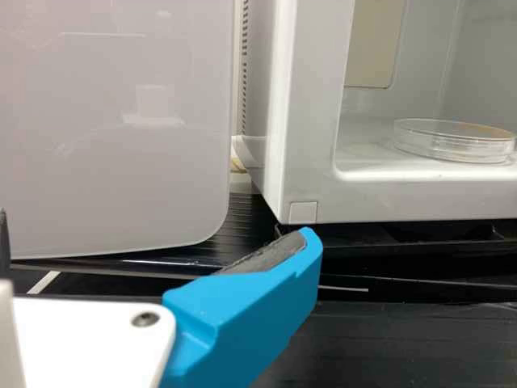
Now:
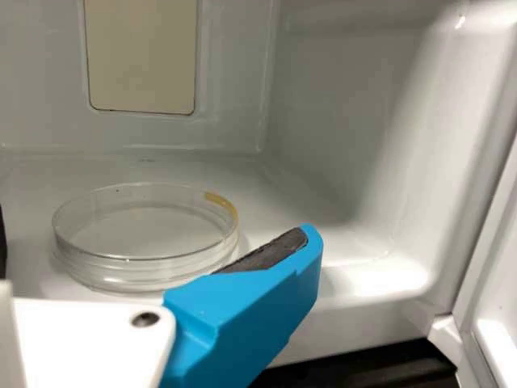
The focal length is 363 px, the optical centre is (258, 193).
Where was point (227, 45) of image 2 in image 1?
[425, 48]
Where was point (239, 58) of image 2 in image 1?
[433, 57]
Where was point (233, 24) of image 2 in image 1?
[431, 32]
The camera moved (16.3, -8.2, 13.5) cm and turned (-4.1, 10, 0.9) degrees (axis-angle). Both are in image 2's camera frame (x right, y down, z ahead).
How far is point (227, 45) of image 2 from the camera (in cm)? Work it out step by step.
Same point in image 1: (425, 48)
Lens distortion: small
Corrected for the turn = (425, 48) rotated by (4.1, -10, -0.9) degrees = (355, 25)
Disparity in x = 355 - 227 = 128 px
Pixels from centre = 355 - 258 = 97 px
Depth = (focal length * move right - pixels from centre * move ahead) / disparity = (363 * 16.3 - 97 * 13.5) / 128 = (5916.9 - 1309.5) / 128 = 4607.4 / 128 = 36.0 cm
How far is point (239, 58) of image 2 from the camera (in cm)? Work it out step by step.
Same point in image 1: (433, 57)
Lens distortion: small
Corrected for the turn = (433, 57) rotated by (4.1, -10, -0.9) degrees = (362, 34)
Disparity in x = 362 - 239 = 123 px
Pixels from centre = 362 - 258 = 104 px
Depth = (focal length * move right - pixels from centre * move ahead) / disparity = (363 * 16.3 - 104 * 13.5) / 123 = (5916.9 - 1404) / 123 = 4512.9 / 123 = 36.7 cm
